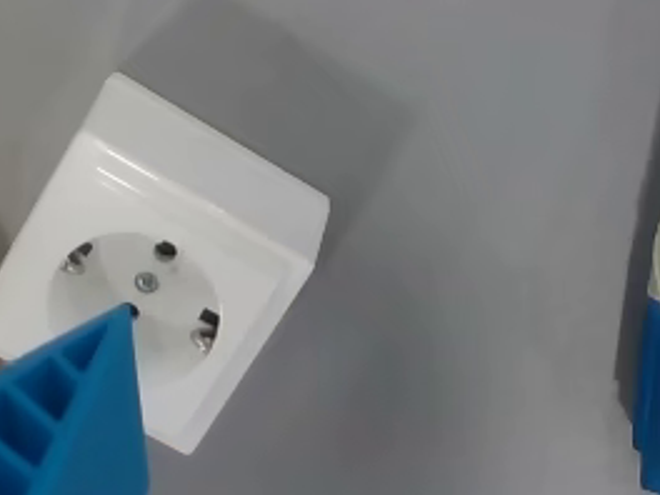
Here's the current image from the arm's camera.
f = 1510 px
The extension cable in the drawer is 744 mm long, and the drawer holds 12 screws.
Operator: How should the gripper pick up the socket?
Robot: Grip it by its opposite outer sides.
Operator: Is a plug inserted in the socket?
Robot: No, it's empty.
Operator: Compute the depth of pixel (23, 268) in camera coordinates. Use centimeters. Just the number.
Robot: 35.6
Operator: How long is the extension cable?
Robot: The extension cable is 744 mm long.
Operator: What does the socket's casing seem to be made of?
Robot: Glossy hard plastic.
